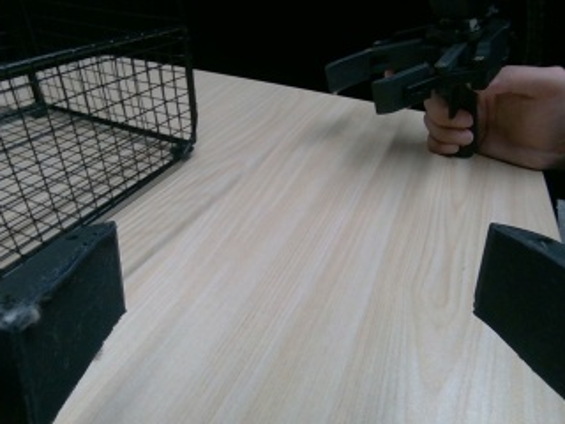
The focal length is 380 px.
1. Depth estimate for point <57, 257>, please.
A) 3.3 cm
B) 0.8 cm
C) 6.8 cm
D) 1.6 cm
C
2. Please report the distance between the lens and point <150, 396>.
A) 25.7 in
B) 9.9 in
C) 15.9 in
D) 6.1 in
D
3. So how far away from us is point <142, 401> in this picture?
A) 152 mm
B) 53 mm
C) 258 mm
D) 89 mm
A
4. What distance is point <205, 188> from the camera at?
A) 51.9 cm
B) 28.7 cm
B
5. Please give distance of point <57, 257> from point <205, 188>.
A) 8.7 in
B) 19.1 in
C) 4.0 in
A
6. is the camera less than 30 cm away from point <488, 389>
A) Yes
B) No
A
